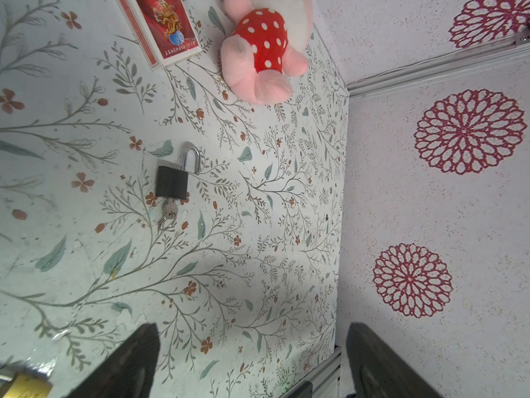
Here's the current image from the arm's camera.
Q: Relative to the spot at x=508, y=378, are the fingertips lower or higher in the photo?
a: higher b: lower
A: a
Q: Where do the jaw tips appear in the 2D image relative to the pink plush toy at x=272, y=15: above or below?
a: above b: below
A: b
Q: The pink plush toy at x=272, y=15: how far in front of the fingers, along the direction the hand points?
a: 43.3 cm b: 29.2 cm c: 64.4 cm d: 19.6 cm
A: b
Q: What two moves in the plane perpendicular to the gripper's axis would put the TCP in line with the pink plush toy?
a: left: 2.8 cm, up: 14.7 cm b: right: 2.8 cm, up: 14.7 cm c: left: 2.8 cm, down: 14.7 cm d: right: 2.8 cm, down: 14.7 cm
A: b
